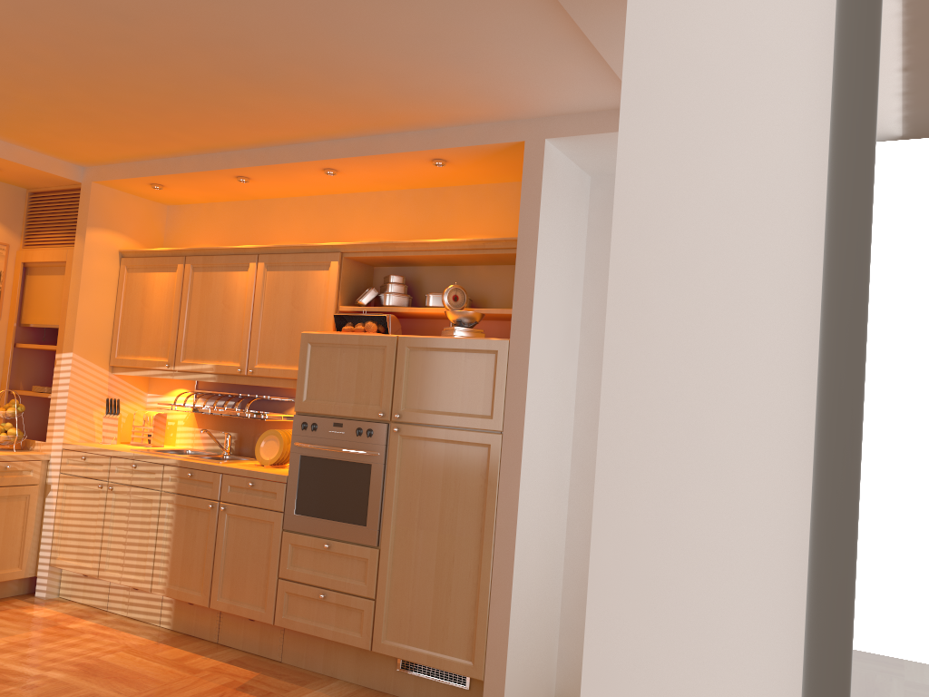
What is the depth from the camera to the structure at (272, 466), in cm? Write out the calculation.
Edge pixels: (259, 466), (288, 465)
Actual size across the view ≈ 16.9 cm
Size in pixels = √((288 - 259)² + (466 - 465)²) = 29 px
Focal length ≈ 800 px
Distance from the camera = focal length × actual size / size in pixels = 800 × 16.9 / 29 = 466.2 cm
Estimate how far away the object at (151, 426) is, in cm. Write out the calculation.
Edge pixels: (132, 428), (166, 428)
Actual size across the view ≈ 22.2 cm
Size in pixels = 166 - 132 = 34 px
Distance from the camera = focal length × actual size / size in pixels = 800 × 22.2 / 34 = 522.4 cm
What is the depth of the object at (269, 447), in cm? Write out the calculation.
Edge pixels: (271, 429), (271, 465)
Actual size across the view ≈ 20.0 cm
Size in pixels = 465 - 429 = 36 px
Distance from the camera = focal length × actual size / size in pixels = 800 × 20.0 / 36 = 444.4 cm
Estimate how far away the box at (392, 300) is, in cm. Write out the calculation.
Edge pixels: (376, 298), (412, 299)
Actual size across the view ≈ 19.7 cm
Size in pixels = √((412 - 376)² + (299 - 298)²) = 36 px
Distance from the camera = focal length × actual size / size in pixels = 800 × 19.7 / 36 = 437.8 cm
